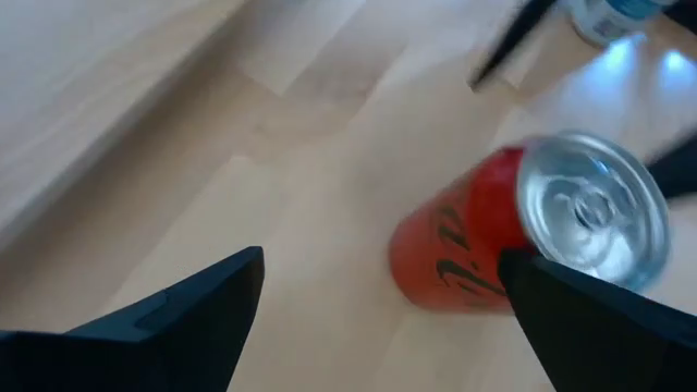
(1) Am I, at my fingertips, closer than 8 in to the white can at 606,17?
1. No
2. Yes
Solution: 1
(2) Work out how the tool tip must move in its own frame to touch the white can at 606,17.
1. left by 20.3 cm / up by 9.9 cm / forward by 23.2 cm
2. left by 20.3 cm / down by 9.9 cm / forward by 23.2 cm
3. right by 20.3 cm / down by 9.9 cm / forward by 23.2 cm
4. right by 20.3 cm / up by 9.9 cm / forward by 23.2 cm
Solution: 4
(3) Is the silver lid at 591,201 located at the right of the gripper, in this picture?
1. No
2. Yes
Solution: 2
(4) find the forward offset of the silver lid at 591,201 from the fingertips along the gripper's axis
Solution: 0.8 cm
